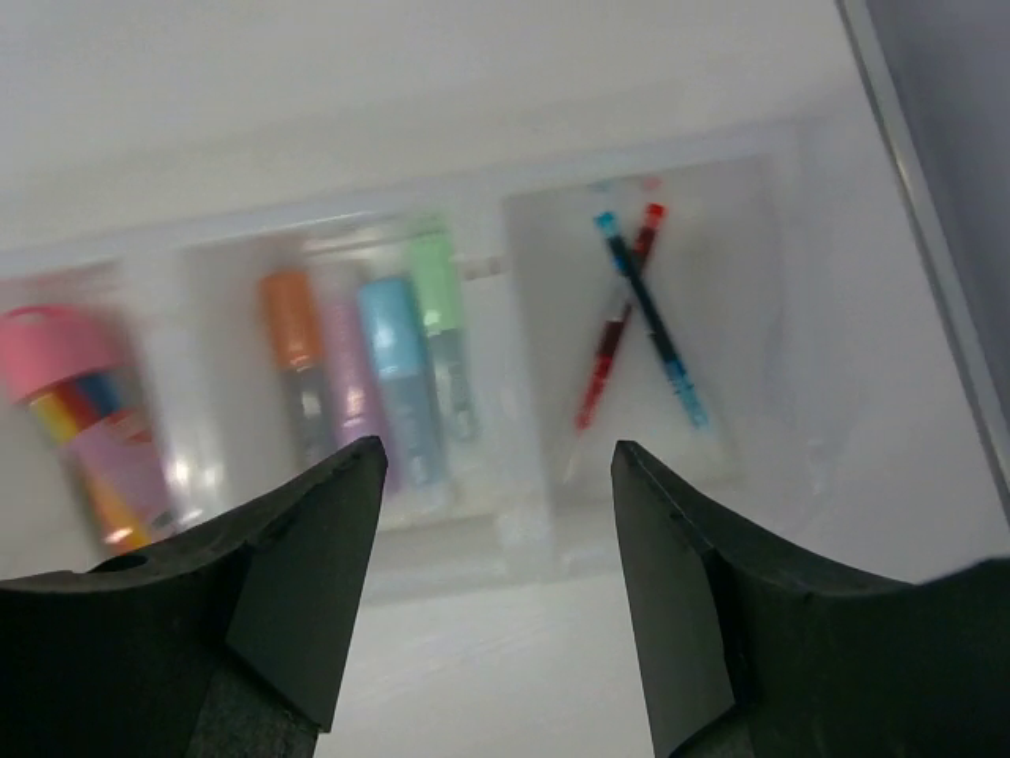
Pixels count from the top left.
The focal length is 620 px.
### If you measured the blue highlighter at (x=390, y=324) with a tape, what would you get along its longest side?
10.3 centimeters

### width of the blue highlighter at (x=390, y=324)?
2.4 centimeters

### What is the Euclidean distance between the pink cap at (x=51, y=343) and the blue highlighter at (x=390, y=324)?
15.0 centimeters

